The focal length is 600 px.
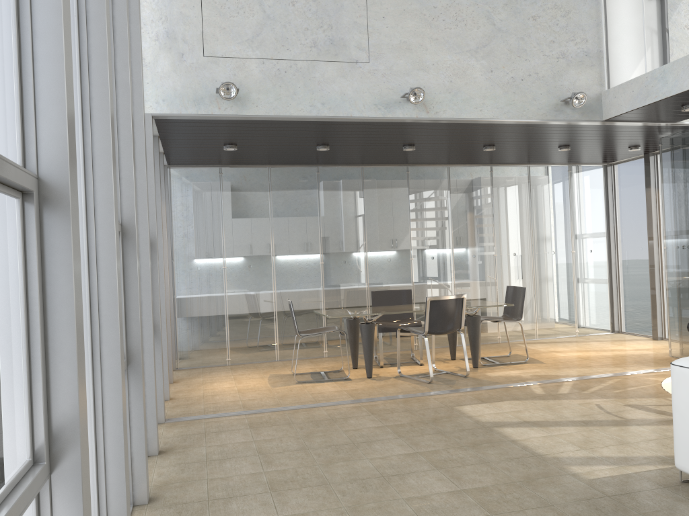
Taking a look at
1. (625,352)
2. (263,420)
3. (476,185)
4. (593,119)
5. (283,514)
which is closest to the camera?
(283,514)

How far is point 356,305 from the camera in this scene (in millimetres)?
8471

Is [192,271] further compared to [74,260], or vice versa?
[192,271]

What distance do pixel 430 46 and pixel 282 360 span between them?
179 inches

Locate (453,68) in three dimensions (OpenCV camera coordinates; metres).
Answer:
(1.07, -1.87, 5.88)

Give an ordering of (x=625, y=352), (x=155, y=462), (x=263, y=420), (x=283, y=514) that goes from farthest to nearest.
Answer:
1. (x=625, y=352)
2. (x=263, y=420)
3. (x=155, y=462)
4. (x=283, y=514)

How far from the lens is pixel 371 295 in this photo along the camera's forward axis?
794 centimetres

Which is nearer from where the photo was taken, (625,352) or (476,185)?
(625,352)

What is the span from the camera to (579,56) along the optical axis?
623 cm

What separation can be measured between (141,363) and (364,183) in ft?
18.3

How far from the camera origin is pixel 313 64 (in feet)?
18.2

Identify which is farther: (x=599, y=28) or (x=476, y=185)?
(x=476, y=185)

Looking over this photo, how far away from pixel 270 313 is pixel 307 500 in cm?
493

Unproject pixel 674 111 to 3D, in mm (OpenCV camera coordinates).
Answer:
(3320, -1472, 6003)

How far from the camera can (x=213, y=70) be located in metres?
5.33

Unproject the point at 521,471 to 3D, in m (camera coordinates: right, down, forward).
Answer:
(1.08, 1.31, 3.65)

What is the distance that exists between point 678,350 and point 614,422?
315 centimetres

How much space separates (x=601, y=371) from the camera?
21.5 feet

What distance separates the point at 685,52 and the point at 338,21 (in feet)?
12.8

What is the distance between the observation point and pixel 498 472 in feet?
12.0

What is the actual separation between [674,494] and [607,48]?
4.78 meters

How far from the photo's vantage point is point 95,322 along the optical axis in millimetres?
2494

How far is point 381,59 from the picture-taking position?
570 cm
